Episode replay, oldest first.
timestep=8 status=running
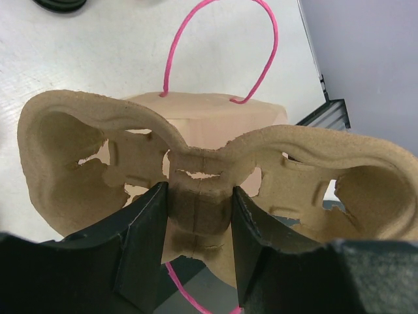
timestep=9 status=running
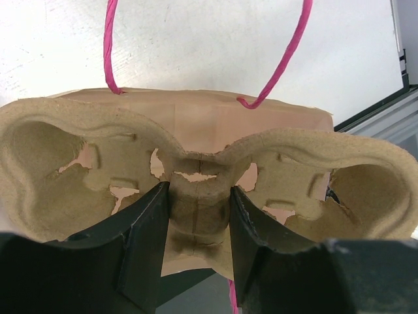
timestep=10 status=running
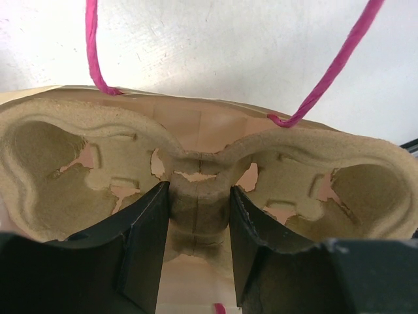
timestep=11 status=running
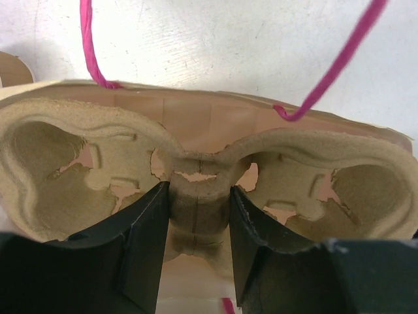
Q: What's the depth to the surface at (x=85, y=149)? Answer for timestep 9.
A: 0.151 metres
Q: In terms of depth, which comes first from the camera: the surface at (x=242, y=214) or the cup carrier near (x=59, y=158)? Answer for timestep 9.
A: The surface at (x=242, y=214)
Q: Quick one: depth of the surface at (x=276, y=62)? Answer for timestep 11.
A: 0.360 metres
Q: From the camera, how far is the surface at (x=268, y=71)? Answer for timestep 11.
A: 0.363 metres
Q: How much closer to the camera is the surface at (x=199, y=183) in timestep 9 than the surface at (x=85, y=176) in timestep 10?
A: 0.030 metres
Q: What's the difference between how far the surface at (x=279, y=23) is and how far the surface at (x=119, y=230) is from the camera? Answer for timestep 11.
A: 0.266 metres
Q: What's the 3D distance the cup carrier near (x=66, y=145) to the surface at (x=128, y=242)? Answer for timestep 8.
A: 0.093 metres
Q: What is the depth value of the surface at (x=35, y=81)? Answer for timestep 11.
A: 0.342 metres
